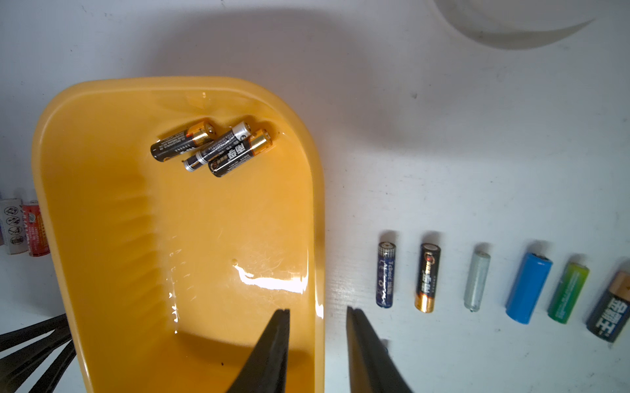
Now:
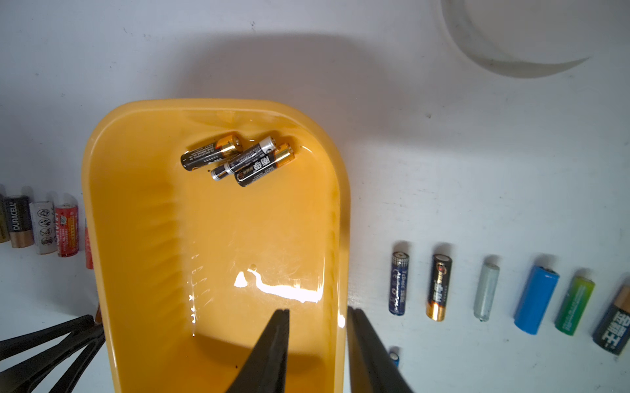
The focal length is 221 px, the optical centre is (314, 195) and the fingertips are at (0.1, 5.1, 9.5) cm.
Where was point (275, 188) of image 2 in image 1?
[253, 178]
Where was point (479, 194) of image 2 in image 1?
[469, 179]
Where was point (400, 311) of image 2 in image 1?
[388, 303]
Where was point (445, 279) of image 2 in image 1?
[434, 269]
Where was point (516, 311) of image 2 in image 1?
[507, 301]
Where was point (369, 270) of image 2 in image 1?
[355, 261]
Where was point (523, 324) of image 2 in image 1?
[515, 313]
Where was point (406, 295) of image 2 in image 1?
[393, 286]
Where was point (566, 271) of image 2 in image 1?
[560, 258]
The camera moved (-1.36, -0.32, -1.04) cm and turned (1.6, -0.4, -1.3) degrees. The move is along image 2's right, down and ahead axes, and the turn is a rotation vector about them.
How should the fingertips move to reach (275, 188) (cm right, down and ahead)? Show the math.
In image 1: (253, 178)
Lens distortion: small
Corrected for the turn = (253, 178) rotated by (-1.6, 0.4, 1.3) degrees = (255, 183)
Parallax in x = 255 − 275 = -20 px
Pixels from centre = 255 − 314 = -59 px
Depth = (focal length × move right − pixels from centre × move ahead) ÷ parallax = (221 × (-1.36) − (-59) × (-1.04)) ÷ (-20) = (-300.56 − 61.36) ÷ (-20) = -361.92 ÷ (-20) = 18.1 cm
Right of the camera = (x − centre x) × depth ÷ focal length = (275 − 314) × 18.1 ÷ 221 = -3.2 cm
Down from the camera = (y − centre y) × depth ÷ focal length = (188 − 195) × 18.1 ÷ 221 = -0.6 cm
From the fingertips = (right, down, depth) − fingertips = (-3.2, -0.6, 18.1) − (0.1, 5.1, 9.5) = (-3.3, -5.7, 8.6) cm
Between the fingers? no
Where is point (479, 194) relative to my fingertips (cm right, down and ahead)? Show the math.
In image 1: (469, 179)
Lens distortion: small
Corrected for the turn = (469, 179) rotated by (-1.6, 0.4, 1.3) degrees = (471, 189)
Parallax in x = 471 − 479 = -8 px, too small to triangulate
Depth by eye ≈ 16.9 cm
Right of the camera = (x − centre x) × depth ÷ focal length = (479 − 314) × 16.9 ÷ 221 = 12.6 cm
Down from the camera = (y − centre y) × depth ÷ focal length = (194 − 195) × 16.9 ÷ 221 = -0.1 cm
From the fingertips = (right, down, depth) − fingertips = (12.6, -0.1, 16.9) − (0.1, 5.1, 9.5) = (12.5, -5.2, 7.4) cm
Between the fingers? no
